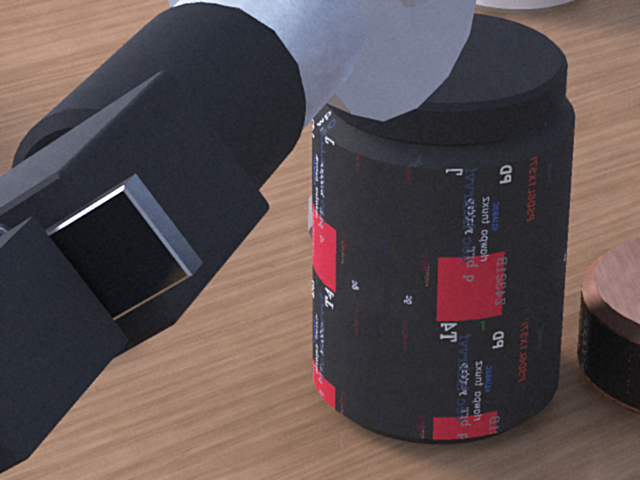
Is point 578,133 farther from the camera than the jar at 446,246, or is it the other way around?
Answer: point 578,133
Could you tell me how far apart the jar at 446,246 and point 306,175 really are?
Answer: 227 mm
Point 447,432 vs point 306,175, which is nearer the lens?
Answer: point 447,432
